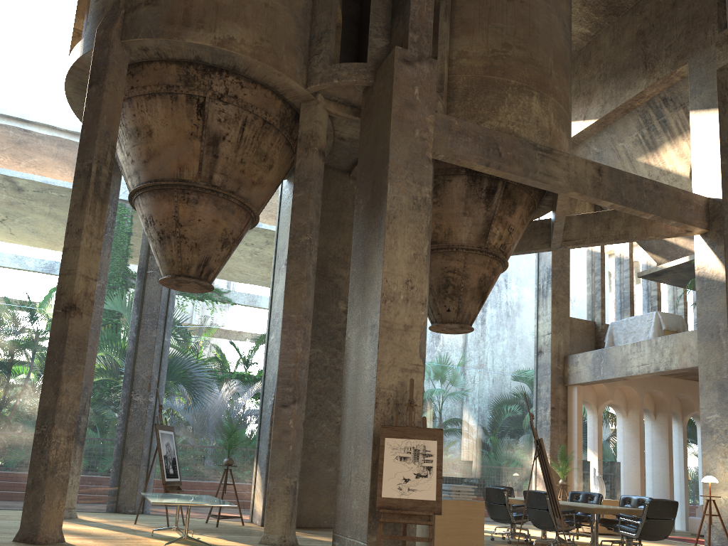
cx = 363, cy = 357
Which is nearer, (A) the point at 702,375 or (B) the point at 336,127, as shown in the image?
(B) the point at 336,127

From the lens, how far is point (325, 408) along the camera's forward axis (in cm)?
1104

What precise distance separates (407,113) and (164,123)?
11.2 ft

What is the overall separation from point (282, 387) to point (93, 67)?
15.8ft

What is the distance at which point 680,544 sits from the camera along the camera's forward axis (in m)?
12.0

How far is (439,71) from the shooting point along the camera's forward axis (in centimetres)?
965

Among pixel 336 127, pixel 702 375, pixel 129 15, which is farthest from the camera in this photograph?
pixel 702 375

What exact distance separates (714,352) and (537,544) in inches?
182

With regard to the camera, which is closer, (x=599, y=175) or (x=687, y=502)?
(x=599, y=175)

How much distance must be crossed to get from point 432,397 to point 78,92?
149 ft

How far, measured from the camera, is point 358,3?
12.2 metres

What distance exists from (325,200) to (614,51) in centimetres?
820

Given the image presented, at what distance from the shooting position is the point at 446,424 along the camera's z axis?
5364cm

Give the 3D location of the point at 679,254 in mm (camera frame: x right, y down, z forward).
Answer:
(7542, -2472, 14945)

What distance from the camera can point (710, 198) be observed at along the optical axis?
451 inches

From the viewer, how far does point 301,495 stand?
10.7m

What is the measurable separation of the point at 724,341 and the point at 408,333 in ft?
21.5

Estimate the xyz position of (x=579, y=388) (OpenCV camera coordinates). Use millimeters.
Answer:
(5108, 735, 14790)

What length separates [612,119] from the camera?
47.4 feet

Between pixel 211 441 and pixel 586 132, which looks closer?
pixel 586 132

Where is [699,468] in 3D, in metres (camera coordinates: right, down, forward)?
(28.48, 9.46, 53.07)

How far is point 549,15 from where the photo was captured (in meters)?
10.7

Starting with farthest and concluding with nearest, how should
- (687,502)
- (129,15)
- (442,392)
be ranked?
1. (442,392)
2. (687,502)
3. (129,15)
